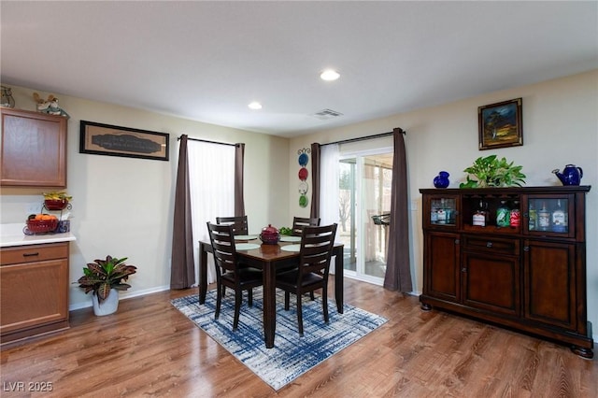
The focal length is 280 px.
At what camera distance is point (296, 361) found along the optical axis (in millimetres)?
2229

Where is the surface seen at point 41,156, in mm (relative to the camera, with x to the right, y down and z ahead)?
(-2550, -421, 2820)

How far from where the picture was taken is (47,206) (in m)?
2.96

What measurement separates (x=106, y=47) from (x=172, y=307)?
8.74 feet

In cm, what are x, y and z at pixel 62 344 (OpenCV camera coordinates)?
(-205, 126, 247)

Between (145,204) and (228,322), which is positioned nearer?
(228,322)

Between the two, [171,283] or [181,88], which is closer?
[181,88]

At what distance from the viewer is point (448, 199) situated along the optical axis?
315cm

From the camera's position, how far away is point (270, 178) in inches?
202

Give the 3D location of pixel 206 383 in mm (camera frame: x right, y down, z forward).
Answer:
(-643, 1277, 1971)

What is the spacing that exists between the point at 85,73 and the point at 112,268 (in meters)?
2.00

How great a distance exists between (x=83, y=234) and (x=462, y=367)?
13.1 ft

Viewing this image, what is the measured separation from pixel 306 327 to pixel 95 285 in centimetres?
227

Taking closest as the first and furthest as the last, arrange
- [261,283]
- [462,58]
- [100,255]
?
[462,58], [261,283], [100,255]

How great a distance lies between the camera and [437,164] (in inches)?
140

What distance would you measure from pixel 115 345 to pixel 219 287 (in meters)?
0.97

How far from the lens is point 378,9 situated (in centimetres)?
173

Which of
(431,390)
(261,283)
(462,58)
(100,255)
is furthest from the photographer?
(100,255)

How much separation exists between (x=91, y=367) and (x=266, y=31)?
2.77m

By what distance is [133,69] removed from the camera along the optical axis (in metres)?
2.54

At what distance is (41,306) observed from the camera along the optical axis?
8.47ft

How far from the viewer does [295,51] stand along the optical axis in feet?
7.35
